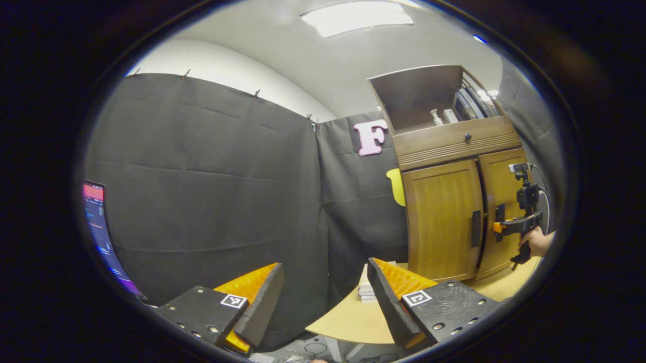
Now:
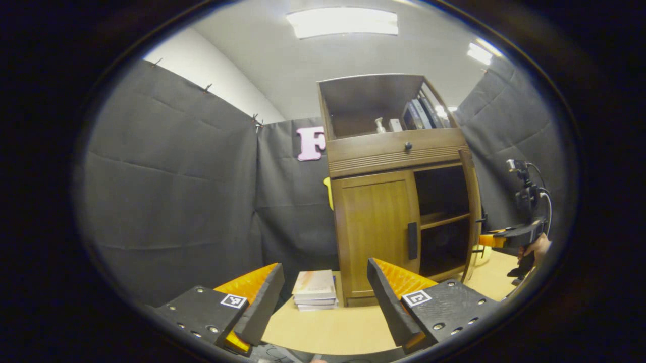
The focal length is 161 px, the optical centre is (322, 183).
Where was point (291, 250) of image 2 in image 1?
[357, 243]
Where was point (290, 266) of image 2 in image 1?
[355, 259]
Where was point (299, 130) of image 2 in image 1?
[355, 126]
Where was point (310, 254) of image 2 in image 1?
[375, 247]
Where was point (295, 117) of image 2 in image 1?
[349, 113]
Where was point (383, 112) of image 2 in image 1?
[436, 103]
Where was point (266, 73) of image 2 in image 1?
[308, 74]
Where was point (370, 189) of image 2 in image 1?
[438, 181]
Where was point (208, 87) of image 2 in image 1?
[257, 93]
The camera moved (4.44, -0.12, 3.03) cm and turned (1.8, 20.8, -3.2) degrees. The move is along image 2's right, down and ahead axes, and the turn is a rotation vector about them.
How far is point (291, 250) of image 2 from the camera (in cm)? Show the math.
Same point in image 1: (357, 243)
Lens distortion: too large to triangulate
Depth by eye ~ 102.1 cm
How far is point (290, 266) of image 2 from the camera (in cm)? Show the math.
Same point in image 1: (355, 259)
Lens distortion: too large to triangulate
Depth by eye ~ 98.8 cm
